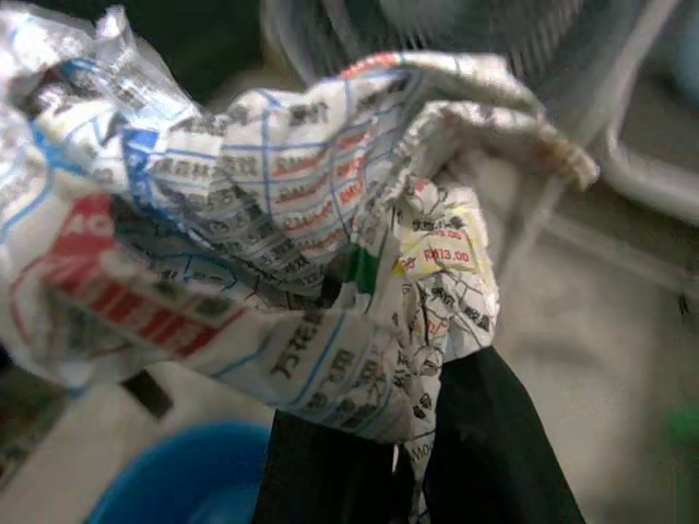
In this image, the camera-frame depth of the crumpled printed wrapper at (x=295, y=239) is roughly 6.1 centimetres.
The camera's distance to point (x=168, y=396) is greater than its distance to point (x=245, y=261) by 68.4 centimetres.
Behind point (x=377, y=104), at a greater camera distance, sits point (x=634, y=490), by 71.9 centimetres.
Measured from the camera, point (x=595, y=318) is 87.0 centimetres away.
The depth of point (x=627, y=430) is 79.9 centimetres.
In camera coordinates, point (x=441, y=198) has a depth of 7.0 centimetres.
